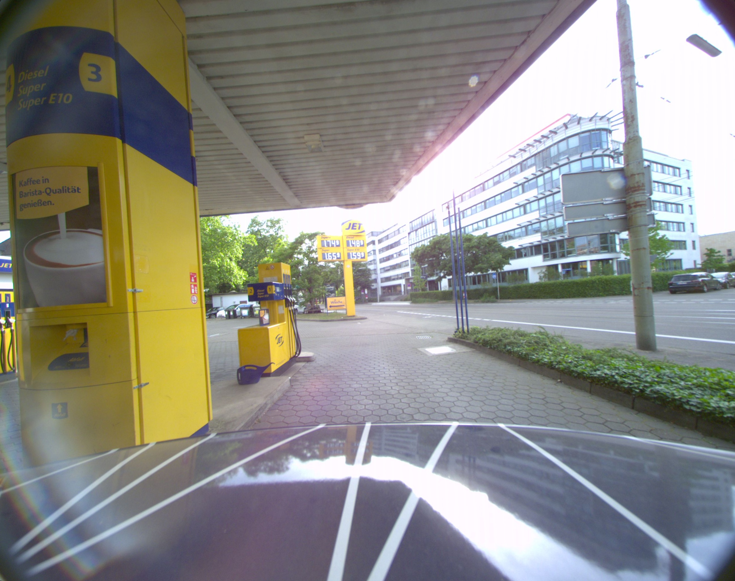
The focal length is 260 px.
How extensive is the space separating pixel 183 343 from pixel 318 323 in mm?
16271

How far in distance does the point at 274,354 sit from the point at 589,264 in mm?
38966

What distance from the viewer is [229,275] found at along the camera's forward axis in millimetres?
35439

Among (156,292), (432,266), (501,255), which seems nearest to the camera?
(156,292)

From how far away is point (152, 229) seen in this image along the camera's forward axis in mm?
2243

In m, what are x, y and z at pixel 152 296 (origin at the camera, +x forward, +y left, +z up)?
(2.19, 1.84, -0.03)

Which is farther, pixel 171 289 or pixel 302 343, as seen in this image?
pixel 302 343

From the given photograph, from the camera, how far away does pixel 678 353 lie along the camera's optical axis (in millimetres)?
6313

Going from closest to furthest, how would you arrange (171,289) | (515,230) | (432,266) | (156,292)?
(156,292)
(171,289)
(432,266)
(515,230)

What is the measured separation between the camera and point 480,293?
35.6 meters

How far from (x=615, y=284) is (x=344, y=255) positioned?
972 inches

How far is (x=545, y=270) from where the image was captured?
3597cm

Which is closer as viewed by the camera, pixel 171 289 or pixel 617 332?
pixel 171 289

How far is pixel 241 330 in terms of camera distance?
55.2 ft

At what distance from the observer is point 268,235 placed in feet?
197

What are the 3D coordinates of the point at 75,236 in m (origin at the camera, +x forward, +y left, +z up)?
(1.77, 2.02, 0.39)

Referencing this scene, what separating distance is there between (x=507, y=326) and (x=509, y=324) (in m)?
0.50

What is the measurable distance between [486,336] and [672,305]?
16265 mm

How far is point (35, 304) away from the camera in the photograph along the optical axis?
1751 mm

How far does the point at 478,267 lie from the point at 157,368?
30942 mm

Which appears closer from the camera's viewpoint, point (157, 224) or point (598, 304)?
point (157, 224)

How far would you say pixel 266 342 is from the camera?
463 cm

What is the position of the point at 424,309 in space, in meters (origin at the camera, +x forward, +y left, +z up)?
(27.84, -5.94, -1.69)
